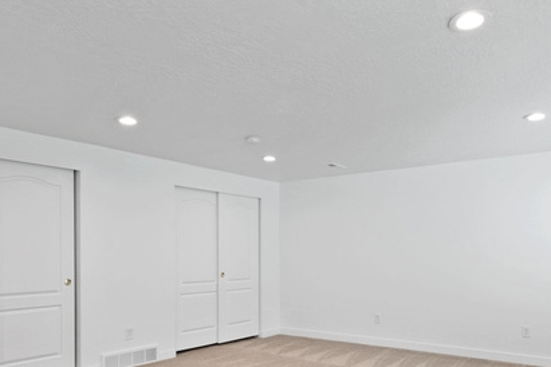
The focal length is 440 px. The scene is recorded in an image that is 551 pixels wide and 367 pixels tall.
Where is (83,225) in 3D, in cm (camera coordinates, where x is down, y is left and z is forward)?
(48, 198, 486)

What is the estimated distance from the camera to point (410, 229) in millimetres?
5613

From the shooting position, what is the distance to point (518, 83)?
111 inches

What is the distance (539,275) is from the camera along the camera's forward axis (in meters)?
4.52

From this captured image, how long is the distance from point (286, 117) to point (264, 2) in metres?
1.66

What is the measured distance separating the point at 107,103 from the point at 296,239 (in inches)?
153

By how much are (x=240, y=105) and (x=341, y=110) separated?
0.78m

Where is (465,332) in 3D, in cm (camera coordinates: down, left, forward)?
(185, -236, 495)

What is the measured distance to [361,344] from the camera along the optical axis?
578 cm

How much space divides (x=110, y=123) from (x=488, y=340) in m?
4.67

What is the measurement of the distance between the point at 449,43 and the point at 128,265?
4.18 meters

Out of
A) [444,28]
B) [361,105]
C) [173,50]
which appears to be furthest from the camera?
[361,105]

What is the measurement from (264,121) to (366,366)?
2.90 metres

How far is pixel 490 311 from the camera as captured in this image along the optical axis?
4.81 m

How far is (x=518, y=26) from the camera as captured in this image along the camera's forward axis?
7.00ft

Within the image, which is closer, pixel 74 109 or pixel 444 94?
pixel 444 94

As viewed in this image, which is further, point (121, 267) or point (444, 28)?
point (121, 267)

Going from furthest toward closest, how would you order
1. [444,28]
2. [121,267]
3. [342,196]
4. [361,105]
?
1. [342,196]
2. [121,267]
3. [361,105]
4. [444,28]

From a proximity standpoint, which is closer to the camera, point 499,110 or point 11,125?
point 499,110

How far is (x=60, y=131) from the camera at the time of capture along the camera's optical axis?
449cm

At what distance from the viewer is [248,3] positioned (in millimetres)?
2120

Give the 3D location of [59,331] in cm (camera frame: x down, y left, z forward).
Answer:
(154, 217, 457)

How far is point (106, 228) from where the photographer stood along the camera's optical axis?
16.5 feet
